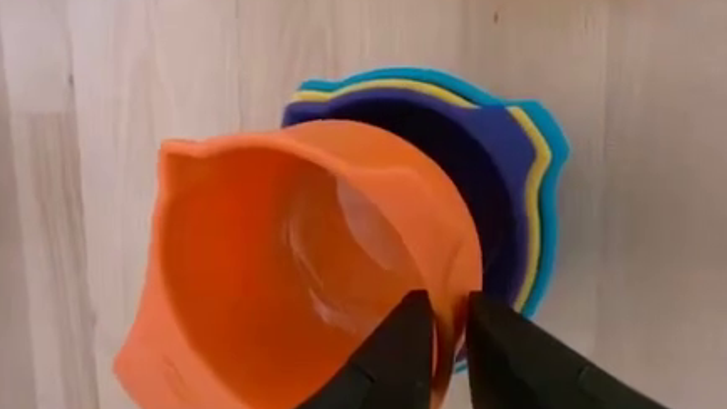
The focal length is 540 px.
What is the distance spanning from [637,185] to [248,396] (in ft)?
0.438

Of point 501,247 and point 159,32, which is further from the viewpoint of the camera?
point 159,32

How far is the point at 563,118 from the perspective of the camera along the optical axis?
6.98 inches

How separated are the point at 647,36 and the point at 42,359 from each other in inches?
12.63

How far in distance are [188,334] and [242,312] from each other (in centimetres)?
1.4

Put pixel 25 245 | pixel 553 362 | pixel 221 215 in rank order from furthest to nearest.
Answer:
pixel 25 245 → pixel 221 215 → pixel 553 362

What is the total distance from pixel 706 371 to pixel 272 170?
5.96 inches

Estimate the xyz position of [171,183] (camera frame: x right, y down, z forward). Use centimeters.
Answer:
(-4.0, -0.4, 11.6)

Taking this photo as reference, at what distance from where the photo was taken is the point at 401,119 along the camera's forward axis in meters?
0.140

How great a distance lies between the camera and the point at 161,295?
0.125 m

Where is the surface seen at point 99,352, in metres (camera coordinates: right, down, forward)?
(-0.132, 0.075, 0.278)

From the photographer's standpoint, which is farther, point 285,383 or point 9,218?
point 9,218

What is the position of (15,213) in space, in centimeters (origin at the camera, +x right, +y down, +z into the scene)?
(-17.9, 0.5, 29.1)

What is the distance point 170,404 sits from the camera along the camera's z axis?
5.20 inches

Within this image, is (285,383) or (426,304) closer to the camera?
(426,304)

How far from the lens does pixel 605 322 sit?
0.585 feet

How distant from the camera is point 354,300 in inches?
5.57

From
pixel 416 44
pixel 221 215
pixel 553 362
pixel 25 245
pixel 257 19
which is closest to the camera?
pixel 553 362

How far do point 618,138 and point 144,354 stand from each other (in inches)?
5.96

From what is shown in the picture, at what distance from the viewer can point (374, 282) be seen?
138 mm

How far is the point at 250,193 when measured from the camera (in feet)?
0.437

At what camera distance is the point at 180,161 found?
4.47 inches
